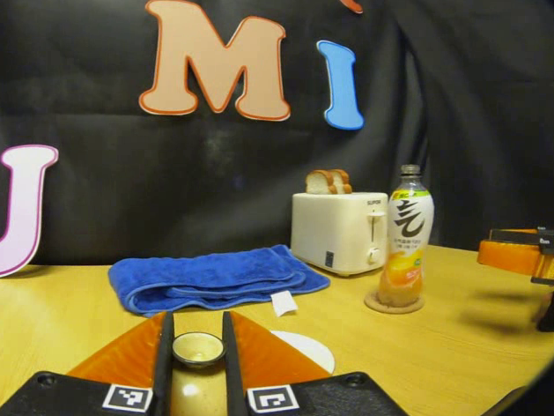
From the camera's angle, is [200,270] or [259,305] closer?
[259,305]

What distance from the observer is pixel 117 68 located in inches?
18.00

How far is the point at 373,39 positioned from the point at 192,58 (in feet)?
2.635

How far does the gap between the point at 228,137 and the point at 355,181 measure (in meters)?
0.442

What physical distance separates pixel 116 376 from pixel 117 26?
69.6cm

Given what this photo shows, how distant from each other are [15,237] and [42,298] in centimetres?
18.1

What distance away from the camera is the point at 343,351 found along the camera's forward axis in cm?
27.5

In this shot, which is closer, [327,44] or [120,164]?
[120,164]

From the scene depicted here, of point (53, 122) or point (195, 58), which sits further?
point (195, 58)

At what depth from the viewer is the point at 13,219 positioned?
0.375 meters

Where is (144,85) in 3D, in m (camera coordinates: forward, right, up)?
(0.495, -0.269, 0.297)

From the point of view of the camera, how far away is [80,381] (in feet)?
0.176

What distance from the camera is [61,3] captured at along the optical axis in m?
0.334

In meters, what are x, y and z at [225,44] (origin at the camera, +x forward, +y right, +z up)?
(0.560, -0.098, 0.441)

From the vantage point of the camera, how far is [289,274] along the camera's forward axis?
50.0 centimetres

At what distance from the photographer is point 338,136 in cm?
82.1

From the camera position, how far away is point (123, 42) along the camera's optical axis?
1.460ft

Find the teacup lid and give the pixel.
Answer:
(198,349)
